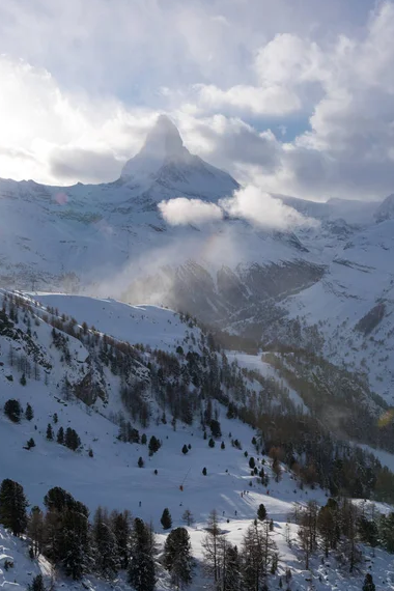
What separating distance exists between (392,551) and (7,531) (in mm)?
59883

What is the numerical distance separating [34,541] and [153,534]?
60.0 ft

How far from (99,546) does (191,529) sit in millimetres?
25278

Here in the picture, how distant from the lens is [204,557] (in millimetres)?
61717

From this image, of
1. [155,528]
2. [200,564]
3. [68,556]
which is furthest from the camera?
[155,528]

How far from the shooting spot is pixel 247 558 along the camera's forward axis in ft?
197

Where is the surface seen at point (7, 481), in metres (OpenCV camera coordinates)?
(-24.31, 23.97, 58.22)

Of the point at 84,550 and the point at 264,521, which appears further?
the point at 264,521

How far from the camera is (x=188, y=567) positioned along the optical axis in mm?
58644

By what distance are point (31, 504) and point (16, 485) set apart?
20.4 m

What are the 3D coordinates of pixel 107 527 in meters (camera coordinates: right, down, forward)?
(-11.47, 29.71, 58.06)

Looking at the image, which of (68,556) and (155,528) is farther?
(155,528)

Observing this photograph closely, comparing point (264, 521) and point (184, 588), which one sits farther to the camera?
point (264, 521)

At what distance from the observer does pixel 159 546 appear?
63.6m

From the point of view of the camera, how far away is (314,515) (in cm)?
7398

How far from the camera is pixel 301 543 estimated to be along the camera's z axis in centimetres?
7088

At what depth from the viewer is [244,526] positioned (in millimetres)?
78498

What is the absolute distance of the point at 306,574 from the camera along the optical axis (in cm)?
6442

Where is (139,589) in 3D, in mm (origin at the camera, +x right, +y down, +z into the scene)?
(-6909, 35339, 54570)

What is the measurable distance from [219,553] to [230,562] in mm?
1928

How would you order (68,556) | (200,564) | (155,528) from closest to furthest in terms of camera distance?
1. (68,556)
2. (200,564)
3. (155,528)

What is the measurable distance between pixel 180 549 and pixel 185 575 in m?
3.17

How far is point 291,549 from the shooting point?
70.3 metres
